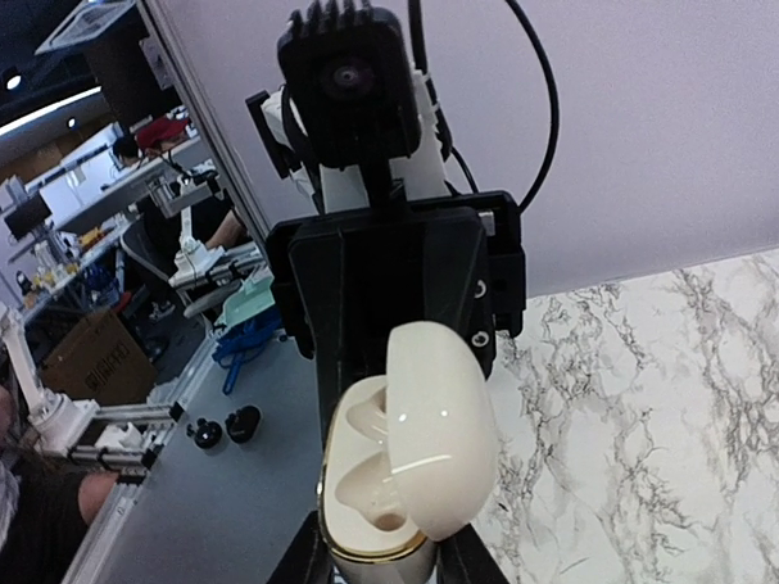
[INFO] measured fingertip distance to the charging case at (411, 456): 34 millimetres
